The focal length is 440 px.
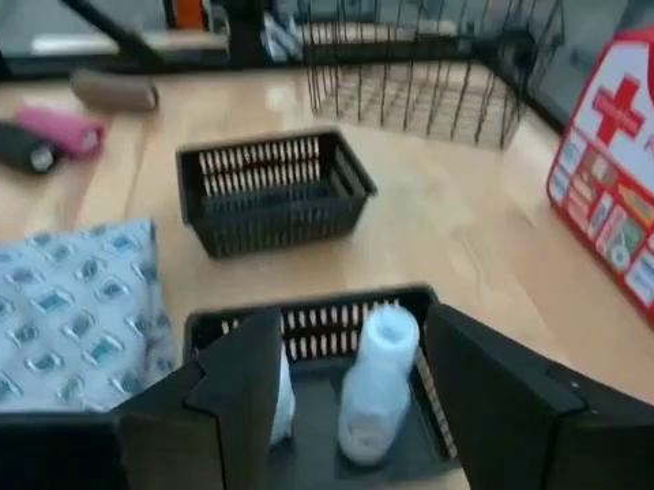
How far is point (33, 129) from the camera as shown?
0.465 m

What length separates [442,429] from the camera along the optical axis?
0.257 m

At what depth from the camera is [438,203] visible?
0.438m

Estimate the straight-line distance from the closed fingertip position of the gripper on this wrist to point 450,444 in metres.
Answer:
0.180

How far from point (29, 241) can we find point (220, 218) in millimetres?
137

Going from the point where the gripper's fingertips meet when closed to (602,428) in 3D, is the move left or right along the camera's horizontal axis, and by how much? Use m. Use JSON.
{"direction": "right", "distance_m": 0.025}

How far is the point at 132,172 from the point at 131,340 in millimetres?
263

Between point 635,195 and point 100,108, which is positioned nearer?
point 635,195

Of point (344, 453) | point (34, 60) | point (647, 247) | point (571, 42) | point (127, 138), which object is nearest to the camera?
point (344, 453)

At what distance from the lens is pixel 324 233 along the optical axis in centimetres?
37.7

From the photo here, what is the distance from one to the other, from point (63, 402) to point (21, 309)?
75mm

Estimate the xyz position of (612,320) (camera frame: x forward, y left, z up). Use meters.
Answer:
(0.336, -0.214, -0.057)

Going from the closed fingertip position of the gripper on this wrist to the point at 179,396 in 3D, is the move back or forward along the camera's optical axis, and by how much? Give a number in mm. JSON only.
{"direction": "back", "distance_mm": 48}

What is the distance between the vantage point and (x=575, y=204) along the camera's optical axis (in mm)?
399

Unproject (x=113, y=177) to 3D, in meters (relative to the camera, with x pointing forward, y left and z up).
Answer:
(0.459, 0.226, 0.071)

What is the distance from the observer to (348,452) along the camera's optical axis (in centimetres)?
24.8

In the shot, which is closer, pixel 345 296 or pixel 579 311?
pixel 345 296

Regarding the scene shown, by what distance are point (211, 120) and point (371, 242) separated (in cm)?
29.2

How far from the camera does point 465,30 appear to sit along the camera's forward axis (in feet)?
2.375

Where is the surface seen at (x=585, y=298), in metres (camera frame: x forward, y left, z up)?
(0.351, -0.202, -0.042)

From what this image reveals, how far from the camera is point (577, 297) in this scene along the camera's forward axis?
1.152ft

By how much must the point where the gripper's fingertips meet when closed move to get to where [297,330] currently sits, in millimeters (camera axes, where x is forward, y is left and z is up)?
(170, 26, -34)

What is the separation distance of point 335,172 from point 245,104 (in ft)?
0.766

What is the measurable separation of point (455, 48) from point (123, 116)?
50.9 centimetres

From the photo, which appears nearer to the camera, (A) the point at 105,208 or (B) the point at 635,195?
(B) the point at 635,195

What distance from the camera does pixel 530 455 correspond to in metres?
0.065

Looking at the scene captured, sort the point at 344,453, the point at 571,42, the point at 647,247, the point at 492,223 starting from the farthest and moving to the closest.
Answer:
1. the point at 571,42
2. the point at 492,223
3. the point at 647,247
4. the point at 344,453
